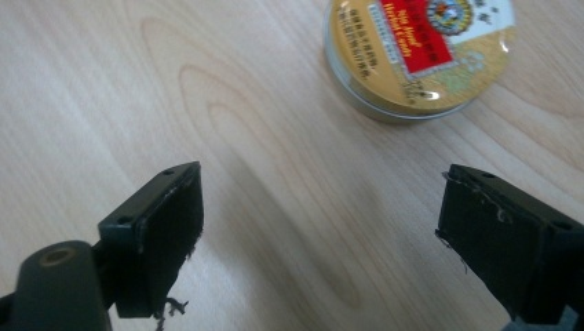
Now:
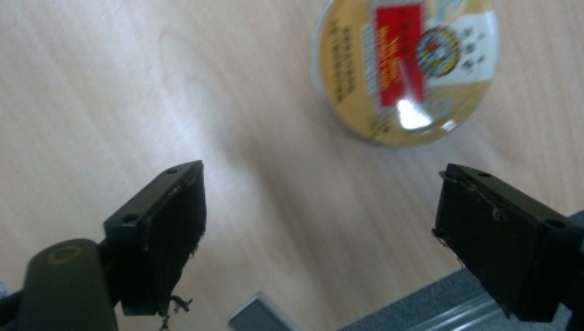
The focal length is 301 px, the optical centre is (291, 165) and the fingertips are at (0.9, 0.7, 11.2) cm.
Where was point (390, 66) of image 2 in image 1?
[406, 35]
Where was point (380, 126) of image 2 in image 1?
[416, 90]
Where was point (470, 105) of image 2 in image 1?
[503, 52]
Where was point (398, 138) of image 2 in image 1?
[439, 100]
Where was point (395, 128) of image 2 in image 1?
[433, 90]
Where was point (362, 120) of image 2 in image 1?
[396, 88]
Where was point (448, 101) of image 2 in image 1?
[477, 53]
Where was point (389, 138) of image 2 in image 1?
[429, 102]
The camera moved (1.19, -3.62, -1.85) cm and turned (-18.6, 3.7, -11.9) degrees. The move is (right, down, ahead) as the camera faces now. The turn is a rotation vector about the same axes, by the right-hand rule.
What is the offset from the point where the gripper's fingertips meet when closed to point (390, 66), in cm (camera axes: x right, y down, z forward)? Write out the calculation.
Match in image 1: (406, 35)
Lens distortion: small
Without the rotation = (406, 35) rotated by (18.6, -3.7, 11.9) degrees = (445, -65)
Disparity in y = -65 - 66 = -131 px
Pixels from centre = -65 - 165 = -230 px
Depth = (focal length * move down - pixels from centre * move ahead) / disparity = (301 * (-3.62) - (-230) * (-1.85)) / (-131) = (-1089.62 - 425.5) / (-131) = -1515.12 / (-131) = 11.6 cm
Right of the camera = (x - centre x) * depth / focal length = (390 - 291) * 11.6 / 301 = 3.8 cm
Down from the camera = (y - centre y) * depth / focal length = (66 - 165) * 11.6 / 301 = -3.8 cm
From the fingertips = (right, down, depth) - fingertips = (3.8, -3.8, 11.6) - (0.9, 0.7, 11.2) = (2.9, -4.5, 0.4) cm
If I closed now, would that point be between the fingertips? no
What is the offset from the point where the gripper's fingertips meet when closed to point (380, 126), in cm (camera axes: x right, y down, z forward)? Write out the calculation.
Match in image 1: (416, 90)
Lens distortion: small
Without the rotation = (416, 90) rotated by (18.6, -3.7, 11.9) degrees = (433, 8)
Disparity in y = 8 - 126 = -118 px
Pixels from centre = 8 - 165 = -157 px
Depth = (focal length * move down - pixels from centre * move ahead) / disparity = (301 * (-3.62) - (-157) * (-1.85)) / (-118) = (-1089.62 - 290.45) / (-118) = -1380.07 / (-118) = 11.7 cm
Right of the camera = (x - centre x) * depth / focal length = (380 - 291) * 11.7 / 301 = 3.5 cm
Down from the camera = (y - centre y) * depth / focal length = (126 - 165) * 11.7 / 301 = -1.5 cm
From the fingertips = (right, down, depth) - fingertips = (3.5, -1.5, 11.7) - (0.9, 0.7, 11.2) = (2.6, -2.2, 0.5) cm
If I closed now, would that point be between the fingertips? no
